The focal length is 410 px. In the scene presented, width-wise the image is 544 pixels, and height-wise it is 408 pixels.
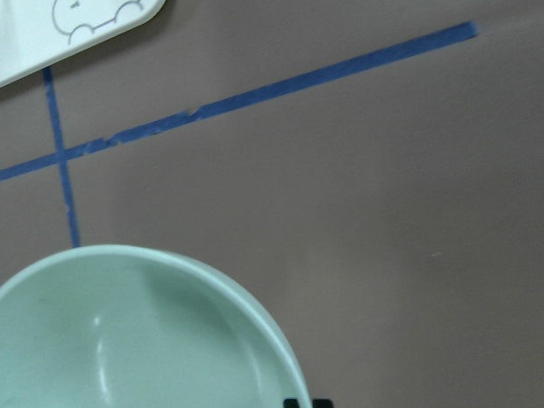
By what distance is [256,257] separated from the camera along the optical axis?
11.18 inches

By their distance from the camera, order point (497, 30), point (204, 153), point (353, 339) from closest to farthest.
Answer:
point (497, 30)
point (353, 339)
point (204, 153)

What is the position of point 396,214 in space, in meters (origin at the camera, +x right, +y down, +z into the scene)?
(0.076, 0.006, 0.249)

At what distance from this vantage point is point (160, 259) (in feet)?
0.60

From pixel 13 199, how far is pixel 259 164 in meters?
0.24

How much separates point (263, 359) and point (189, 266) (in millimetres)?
54

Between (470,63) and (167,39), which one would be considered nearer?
(470,63)

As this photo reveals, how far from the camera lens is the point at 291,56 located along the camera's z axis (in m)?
0.27

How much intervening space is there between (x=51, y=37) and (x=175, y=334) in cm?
29.2

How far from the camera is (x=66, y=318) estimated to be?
7.32 inches

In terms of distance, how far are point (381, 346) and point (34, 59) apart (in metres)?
0.36

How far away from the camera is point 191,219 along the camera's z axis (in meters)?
0.30

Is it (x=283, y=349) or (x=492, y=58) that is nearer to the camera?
(x=283, y=349)

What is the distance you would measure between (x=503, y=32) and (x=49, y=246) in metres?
0.37

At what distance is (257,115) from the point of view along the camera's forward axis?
11.06 inches

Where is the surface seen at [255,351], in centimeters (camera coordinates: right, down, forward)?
(-0.7, 6.8, 18.8)

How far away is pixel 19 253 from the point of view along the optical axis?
369 millimetres

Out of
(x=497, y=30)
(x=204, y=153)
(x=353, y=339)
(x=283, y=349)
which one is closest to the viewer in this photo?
(x=283, y=349)

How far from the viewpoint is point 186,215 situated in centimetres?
30.4

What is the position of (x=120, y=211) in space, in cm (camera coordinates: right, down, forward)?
(-12.0, 0.6, 32.6)

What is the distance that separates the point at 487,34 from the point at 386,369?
0.20m

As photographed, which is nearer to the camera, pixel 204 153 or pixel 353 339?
pixel 353 339

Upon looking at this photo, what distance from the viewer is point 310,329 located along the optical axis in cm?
27.1
